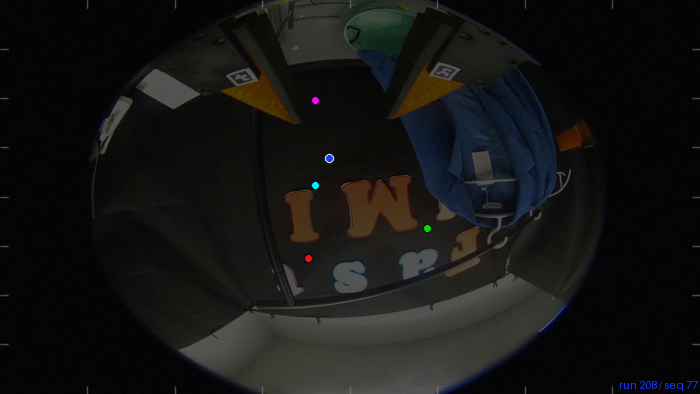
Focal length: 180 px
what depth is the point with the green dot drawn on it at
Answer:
About 86.4 centimetres.
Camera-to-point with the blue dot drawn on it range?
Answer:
About 91.2 centimetres.
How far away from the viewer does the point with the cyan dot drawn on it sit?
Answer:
About 91.7 centimetres.
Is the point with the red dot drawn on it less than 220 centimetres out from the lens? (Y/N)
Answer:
Y.
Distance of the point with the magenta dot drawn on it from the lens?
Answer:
About 92.2 centimetres.
